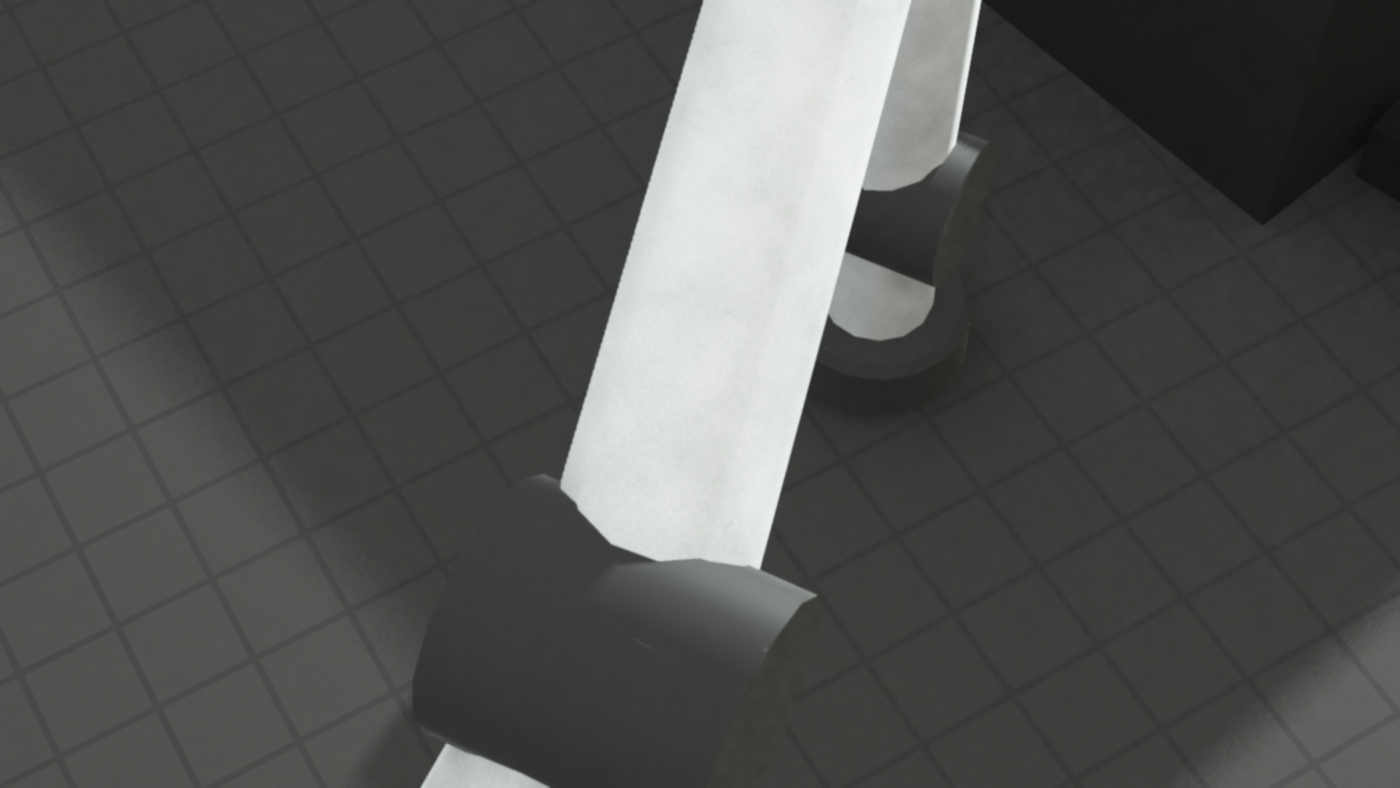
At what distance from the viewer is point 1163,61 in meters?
1.018

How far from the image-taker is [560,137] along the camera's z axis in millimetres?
1063

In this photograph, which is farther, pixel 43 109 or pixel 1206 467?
pixel 43 109

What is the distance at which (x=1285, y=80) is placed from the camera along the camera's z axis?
3.146 feet

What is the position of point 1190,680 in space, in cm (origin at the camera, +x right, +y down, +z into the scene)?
(19.2, 11.2, 91.2)

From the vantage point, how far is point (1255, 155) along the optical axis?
1005 millimetres

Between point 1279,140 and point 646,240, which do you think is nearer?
point 646,240

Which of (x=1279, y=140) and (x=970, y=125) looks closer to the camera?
(x=1279, y=140)

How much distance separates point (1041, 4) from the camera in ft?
3.498

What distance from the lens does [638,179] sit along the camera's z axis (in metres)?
1.049

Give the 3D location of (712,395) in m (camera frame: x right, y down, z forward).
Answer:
(0.003, 0.000, 0.489)

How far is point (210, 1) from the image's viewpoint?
43.71 inches

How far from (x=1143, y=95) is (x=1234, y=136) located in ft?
0.175

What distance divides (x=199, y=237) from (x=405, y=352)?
114 millimetres

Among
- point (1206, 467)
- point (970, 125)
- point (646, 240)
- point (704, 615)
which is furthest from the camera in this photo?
point (970, 125)

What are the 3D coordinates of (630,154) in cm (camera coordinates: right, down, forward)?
(-3.2, -10.9, 105.7)

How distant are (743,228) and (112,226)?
605 millimetres

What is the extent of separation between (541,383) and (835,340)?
12.9 centimetres

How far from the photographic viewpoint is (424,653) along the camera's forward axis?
47.5 cm

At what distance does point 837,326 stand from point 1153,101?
0.195 m

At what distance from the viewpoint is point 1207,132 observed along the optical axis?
102.2 centimetres

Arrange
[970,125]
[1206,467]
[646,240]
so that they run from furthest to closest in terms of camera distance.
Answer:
[970,125] → [1206,467] → [646,240]

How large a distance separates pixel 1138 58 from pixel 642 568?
62.2 centimetres
